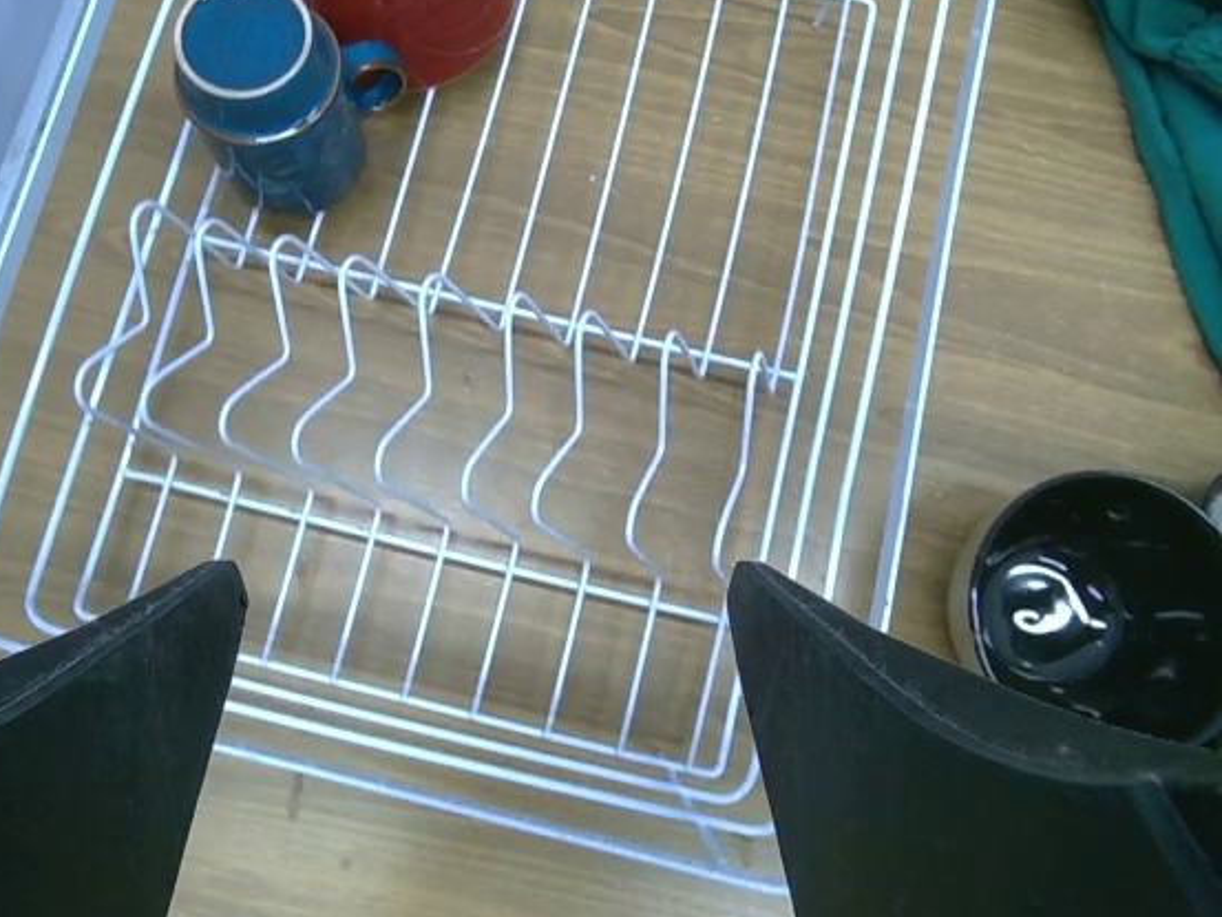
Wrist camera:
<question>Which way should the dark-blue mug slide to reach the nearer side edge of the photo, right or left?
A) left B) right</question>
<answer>A</answer>
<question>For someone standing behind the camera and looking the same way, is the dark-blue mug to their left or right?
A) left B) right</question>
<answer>A</answer>
